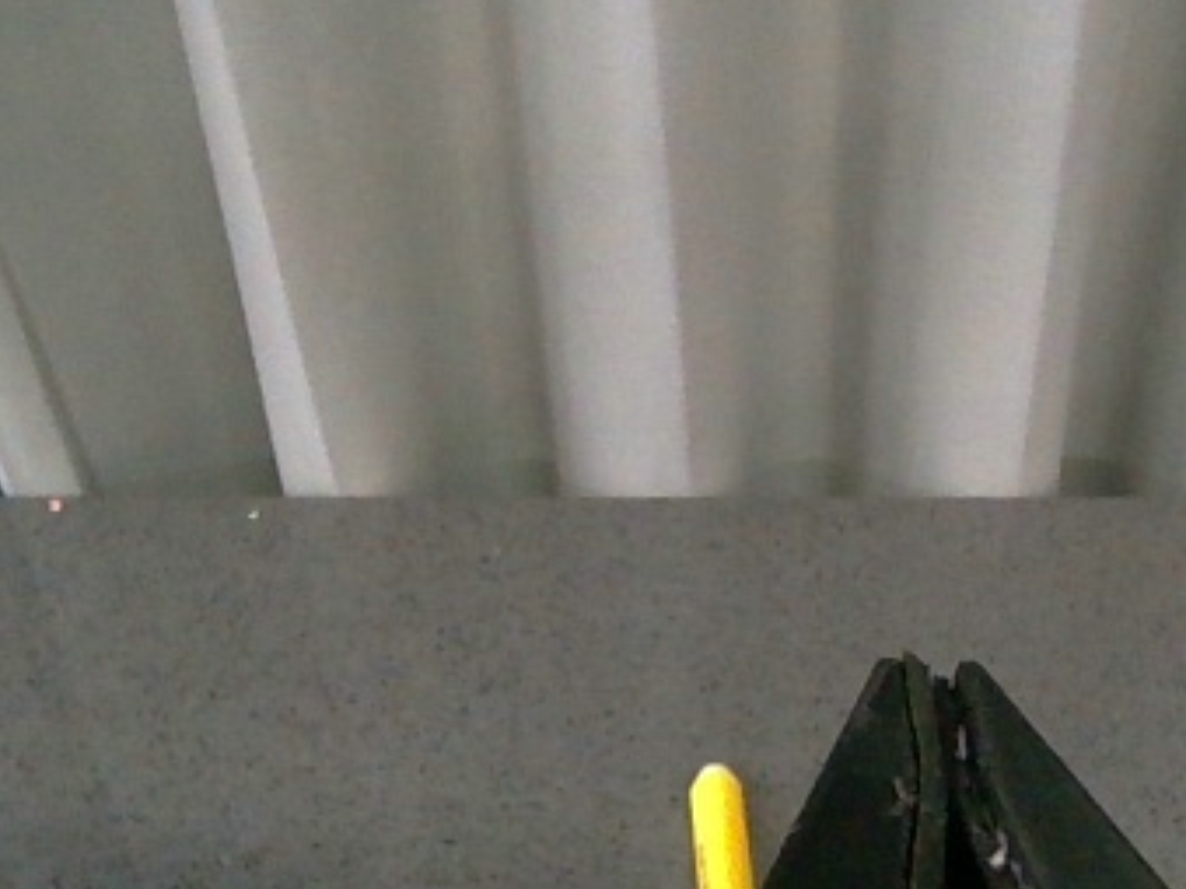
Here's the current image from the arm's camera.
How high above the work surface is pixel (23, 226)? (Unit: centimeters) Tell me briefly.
It's 12.0 centimeters up.
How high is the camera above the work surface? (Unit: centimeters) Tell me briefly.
The camera is at 33.9 centimeters.
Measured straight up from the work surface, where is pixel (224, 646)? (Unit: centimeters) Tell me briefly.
It's 0.0 centimeters up.
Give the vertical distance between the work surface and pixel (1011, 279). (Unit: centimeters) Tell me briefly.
It's 10.0 centimeters up.
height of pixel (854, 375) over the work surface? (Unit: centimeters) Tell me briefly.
It's 2.4 centimeters up.
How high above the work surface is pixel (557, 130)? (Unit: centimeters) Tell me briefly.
It's 15.3 centimeters up.
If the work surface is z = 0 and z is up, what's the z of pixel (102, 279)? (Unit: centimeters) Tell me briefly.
Its height is 8.6 centimeters.
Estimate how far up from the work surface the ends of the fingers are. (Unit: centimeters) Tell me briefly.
The tips are 26.8 centimeters up.
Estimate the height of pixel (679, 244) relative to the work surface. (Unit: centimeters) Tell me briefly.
Its height is 11.7 centimeters.
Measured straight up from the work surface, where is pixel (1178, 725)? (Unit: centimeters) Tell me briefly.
It's 0.0 centimeters up.
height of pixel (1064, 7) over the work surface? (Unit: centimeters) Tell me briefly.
Its height is 20.8 centimeters.
